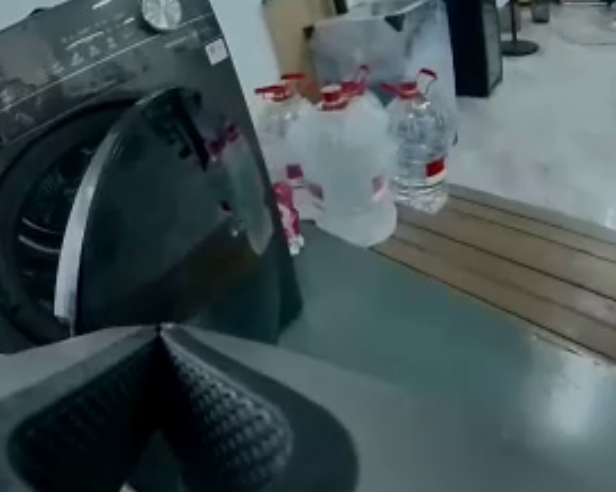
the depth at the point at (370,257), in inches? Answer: It's about 42.6 in away.
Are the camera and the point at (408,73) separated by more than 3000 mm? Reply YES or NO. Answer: NO
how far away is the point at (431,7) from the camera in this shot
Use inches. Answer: About 55.1 in.
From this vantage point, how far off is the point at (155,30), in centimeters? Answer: That's 39.2 cm.
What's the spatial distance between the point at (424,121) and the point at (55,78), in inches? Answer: Around 46.3 in, point to point.
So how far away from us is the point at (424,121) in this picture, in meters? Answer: It's 1.211 m away.
